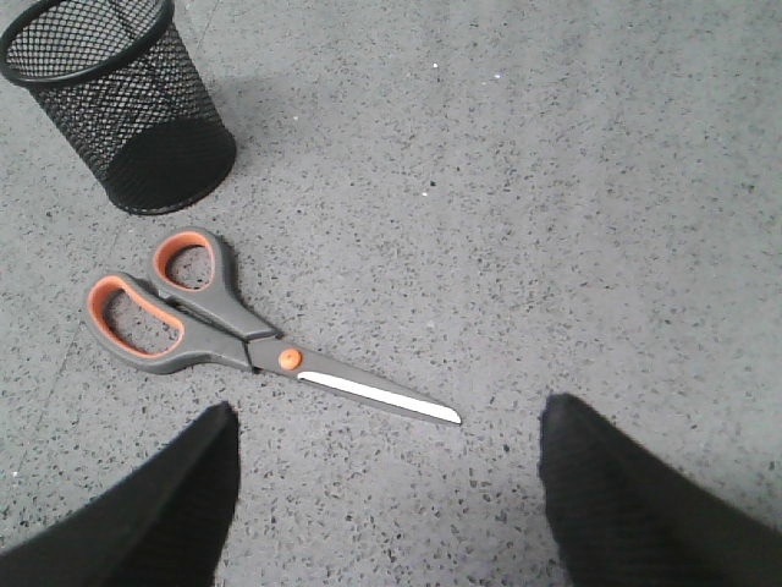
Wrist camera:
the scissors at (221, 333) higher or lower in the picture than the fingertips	Higher
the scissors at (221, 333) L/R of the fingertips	Left
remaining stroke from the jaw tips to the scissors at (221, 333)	6.2 inches
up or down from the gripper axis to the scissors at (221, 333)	Down
